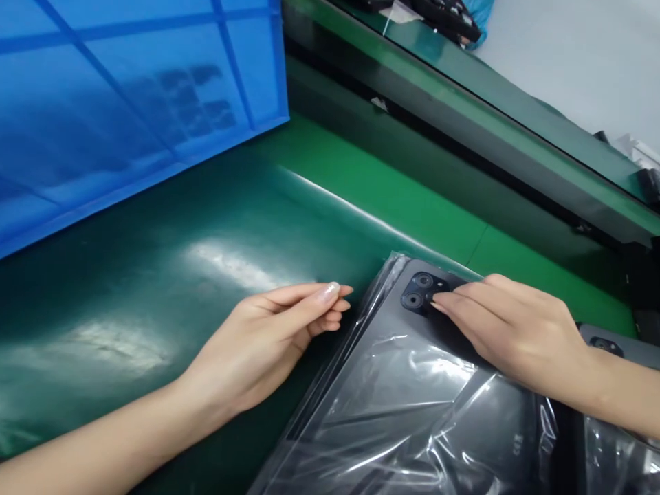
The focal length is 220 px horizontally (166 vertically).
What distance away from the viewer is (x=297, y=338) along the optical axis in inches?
7.27

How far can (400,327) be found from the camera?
0.156m

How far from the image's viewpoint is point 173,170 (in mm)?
291

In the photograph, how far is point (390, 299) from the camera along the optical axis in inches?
6.57

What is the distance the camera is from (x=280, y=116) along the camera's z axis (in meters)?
0.332

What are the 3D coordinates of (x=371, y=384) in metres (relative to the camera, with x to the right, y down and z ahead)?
(0.028, 0.121, 0.143)

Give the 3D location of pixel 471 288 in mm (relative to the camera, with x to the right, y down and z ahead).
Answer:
(94, 37, 127)

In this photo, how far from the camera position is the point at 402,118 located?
42.5 cm

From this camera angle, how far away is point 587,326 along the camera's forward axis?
13.3 centimetres

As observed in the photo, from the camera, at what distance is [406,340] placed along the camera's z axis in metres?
0.152

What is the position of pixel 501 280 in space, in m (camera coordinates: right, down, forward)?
(0.116, 0.031, 0.124)

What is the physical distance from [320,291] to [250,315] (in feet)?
0.161

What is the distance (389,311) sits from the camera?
162mm
